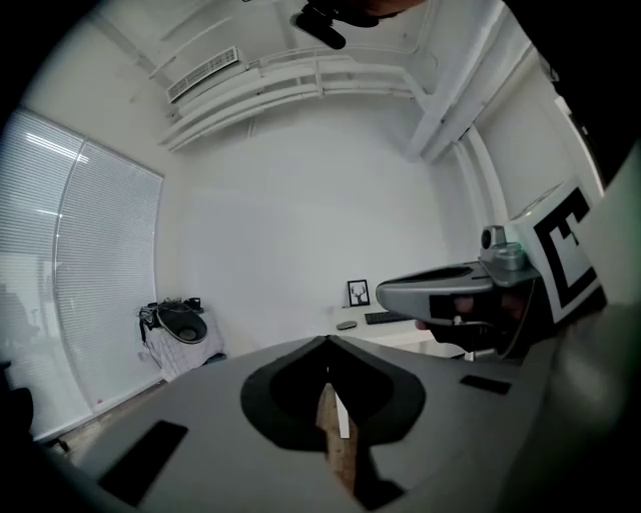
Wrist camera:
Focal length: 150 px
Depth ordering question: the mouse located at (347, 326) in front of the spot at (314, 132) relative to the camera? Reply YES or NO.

YES

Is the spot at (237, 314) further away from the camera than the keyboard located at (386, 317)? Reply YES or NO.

YES

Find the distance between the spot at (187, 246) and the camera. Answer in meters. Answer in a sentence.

The camera is separated from the spot at (187, 246) by 1.413 m.

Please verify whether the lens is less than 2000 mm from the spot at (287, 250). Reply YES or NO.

YES

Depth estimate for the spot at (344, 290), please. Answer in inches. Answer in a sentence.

The camera is separated from the spot at (344, 290) by 46.2 in.

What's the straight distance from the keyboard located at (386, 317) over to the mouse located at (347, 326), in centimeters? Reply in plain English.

Straight-line distance, the keyboard located at (386, 317) to the mouse located at (347, 326): 21.9 cm.

